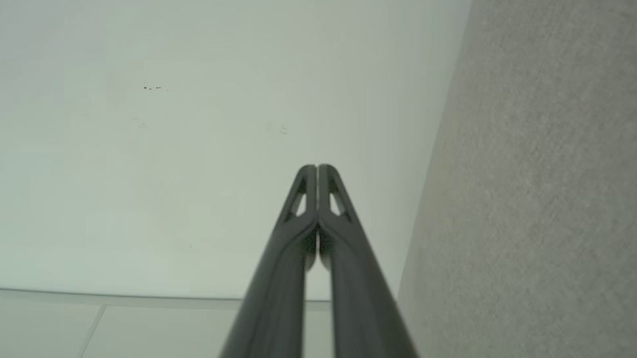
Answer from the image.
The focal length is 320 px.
Which of the point at (335, 76) and the point at (151, 250) is the camera farther from?
A: the point at (335, 76) B: the point at (151, 250)
B: the point at (151, 250)

So which is further, the point at (32, 142) or the point at (4, 276)?
A: the point at (4, 276) B: the point at (32, 142)
A: the point at (4, 276)

What's the depth to the point at (197, 143)?
A: 0.15 m B: 0.61 m C: 0.30 m
B: 0.61 m

What is the true 3D distance from the point at (32, 142) to the point at (208, 150)?
A: 0.57 m B: 0.35 m
B: 0.35 m

distance from the point at (4, 276) to the point at (16, 96)?
A: 0.59 m B: 0.09 m C: 0.31 m D: 0.16 m
A: 0.59 m

What is the true 3D distance from the point at (151, 250) to the point at (197, 143)?
A: 0.35 m B: 0.64 m
A: 0.35 m

